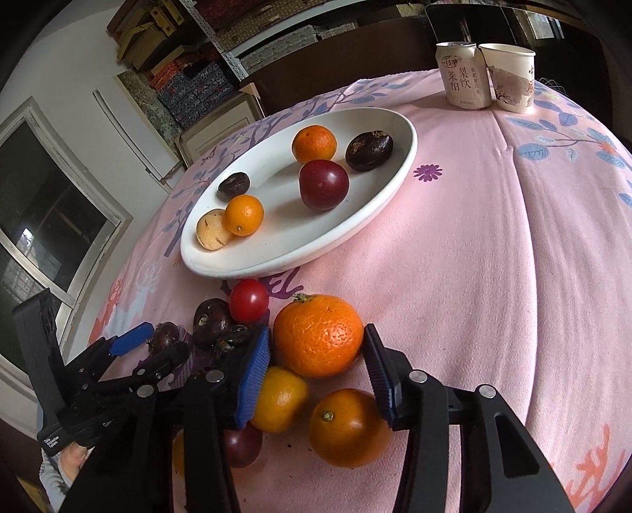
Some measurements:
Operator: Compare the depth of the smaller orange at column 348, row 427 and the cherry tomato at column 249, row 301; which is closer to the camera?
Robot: The smaller orange.
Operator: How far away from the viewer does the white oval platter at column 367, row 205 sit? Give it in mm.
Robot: Approximately 131 millimetres.
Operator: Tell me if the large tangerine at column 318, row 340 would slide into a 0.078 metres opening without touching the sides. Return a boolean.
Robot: True
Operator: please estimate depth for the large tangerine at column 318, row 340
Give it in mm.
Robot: Approximately 102 millimetres.
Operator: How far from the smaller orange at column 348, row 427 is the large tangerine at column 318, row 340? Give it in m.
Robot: Approximately 0.04 metres.
